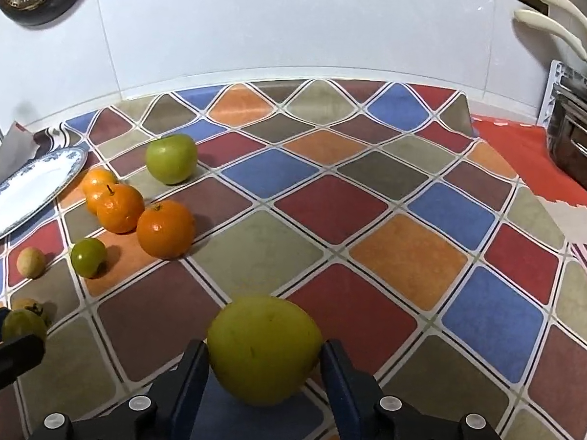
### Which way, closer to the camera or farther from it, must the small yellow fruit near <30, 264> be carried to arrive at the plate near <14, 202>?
Farther.

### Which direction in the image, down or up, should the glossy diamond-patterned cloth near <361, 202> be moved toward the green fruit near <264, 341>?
Down.

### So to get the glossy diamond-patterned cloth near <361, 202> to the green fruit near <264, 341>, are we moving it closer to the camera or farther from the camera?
Closer.

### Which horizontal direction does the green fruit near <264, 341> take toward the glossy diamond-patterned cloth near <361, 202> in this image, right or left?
Right.

